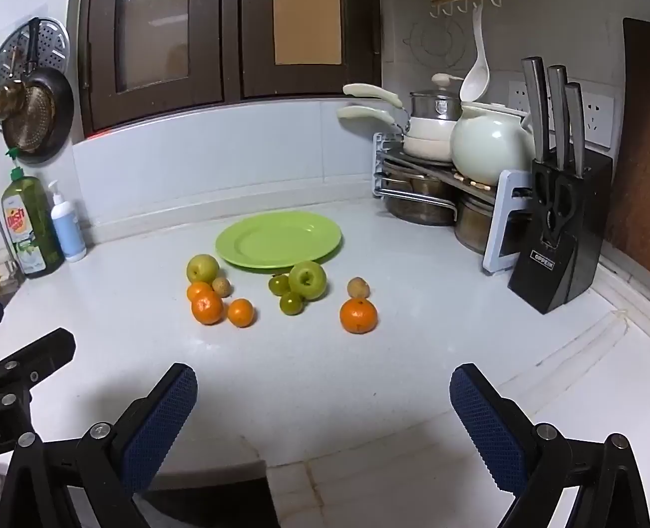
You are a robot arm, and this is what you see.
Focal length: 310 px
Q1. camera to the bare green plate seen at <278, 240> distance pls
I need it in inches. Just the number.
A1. 21.6

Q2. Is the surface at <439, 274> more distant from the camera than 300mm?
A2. yes

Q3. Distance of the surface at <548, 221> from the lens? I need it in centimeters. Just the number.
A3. 32.6

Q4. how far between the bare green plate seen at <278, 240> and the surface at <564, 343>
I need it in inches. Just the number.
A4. 19.2

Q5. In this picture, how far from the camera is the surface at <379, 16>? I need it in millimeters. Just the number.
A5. 600

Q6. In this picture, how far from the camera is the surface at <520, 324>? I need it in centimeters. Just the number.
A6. 34.1

